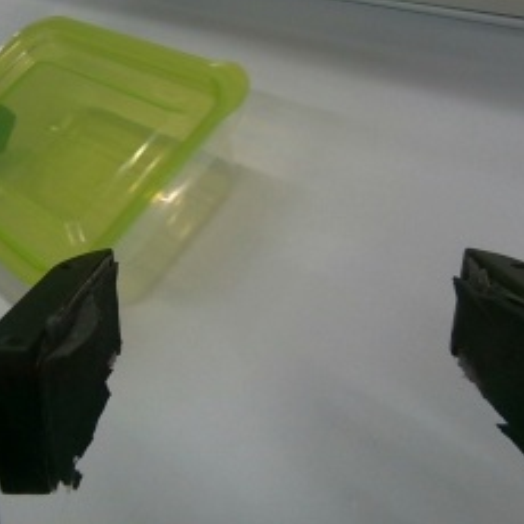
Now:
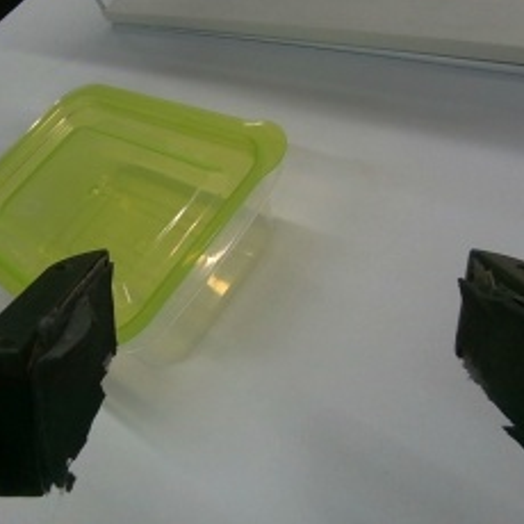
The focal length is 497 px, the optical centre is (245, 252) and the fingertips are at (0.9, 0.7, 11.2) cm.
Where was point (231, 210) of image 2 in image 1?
[187, 153]
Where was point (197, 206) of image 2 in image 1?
[154, 147]
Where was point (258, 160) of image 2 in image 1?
[219, 103]
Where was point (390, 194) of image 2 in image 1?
[359, 147]
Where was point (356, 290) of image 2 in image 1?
[320, 242]
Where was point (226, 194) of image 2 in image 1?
[184, 136]
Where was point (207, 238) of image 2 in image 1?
[162, 180]
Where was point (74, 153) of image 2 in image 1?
[34, 88]
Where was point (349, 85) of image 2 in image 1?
[324, 31]
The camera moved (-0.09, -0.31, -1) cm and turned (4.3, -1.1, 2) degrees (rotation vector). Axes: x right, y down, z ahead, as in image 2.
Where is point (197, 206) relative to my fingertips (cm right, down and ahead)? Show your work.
Same point in image 1: (154, 147)
Lens distortion: too large to triangulate
Depth by eye ≈ 19.8 cm
Right of the camera = (x - centre x) × depth / focal length = (197 - 245) × 19.8 / 497 = -1.9 cm
Down from the camera = (y - centre y) × depth / focal length = (206 - 252) × 19.8 / 497 = -1.8 cm
Offset = (right, down, depth) - fingertips = (-1.9, -1.8, 19.8) - (0.9, 0.7, 11.2) = (-2.8, -2.5, 8.6) cm
If I closed now, would that point be between the fingertips? no
